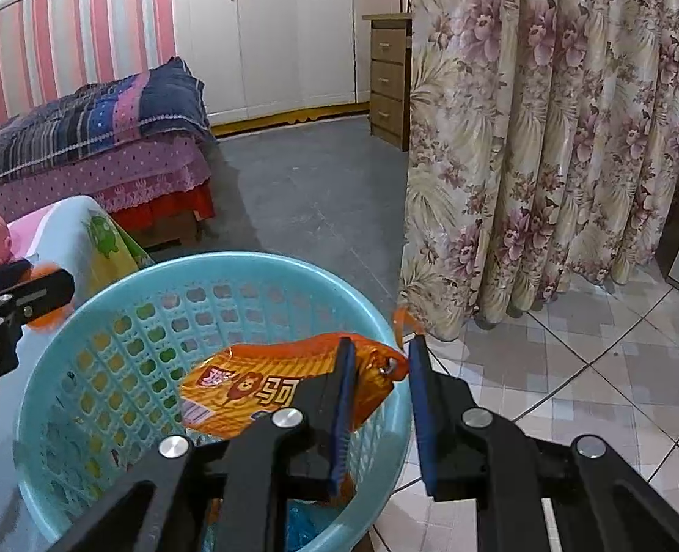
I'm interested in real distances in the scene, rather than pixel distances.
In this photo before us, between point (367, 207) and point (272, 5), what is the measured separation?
5.416ft

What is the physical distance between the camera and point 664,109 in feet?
1.830

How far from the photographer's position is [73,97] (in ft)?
5.619

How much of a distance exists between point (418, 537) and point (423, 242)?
0.537m

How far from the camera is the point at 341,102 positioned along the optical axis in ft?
8.250

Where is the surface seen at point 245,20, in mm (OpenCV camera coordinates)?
(-643, -1593, 1942)

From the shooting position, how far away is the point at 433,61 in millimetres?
494

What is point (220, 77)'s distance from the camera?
210.7 cm

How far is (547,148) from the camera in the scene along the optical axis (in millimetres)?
589

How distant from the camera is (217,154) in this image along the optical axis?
80.81 inches

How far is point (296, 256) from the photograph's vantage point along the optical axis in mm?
1186

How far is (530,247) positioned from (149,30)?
2973 mm

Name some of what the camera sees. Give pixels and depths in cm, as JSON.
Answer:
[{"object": "snack bag", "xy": [268, 388], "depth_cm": 13.0}]

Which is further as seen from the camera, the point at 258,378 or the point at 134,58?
the point at 134,58

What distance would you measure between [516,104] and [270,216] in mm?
1041

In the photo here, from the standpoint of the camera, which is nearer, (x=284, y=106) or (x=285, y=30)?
(x=285, y=30)

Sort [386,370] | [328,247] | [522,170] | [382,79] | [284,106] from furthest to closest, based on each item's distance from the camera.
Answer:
[284,106]
[382,79]
[328,247]
[522,170]
[386,370]

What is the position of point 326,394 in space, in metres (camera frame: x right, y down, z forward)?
(-0.004, 0.030, 0.093)
